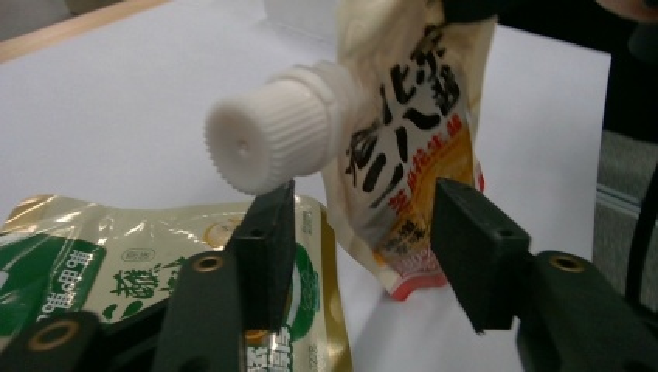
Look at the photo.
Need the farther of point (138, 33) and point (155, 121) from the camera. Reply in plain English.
I think point (138, 33).
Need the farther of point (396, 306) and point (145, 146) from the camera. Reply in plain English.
I think point (145, 146).
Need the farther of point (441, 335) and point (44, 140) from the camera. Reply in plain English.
I think point (44, 140).
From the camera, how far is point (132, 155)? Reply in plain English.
The depth is 242 mm.
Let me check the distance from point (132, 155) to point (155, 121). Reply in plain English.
It comes to 40 mm.
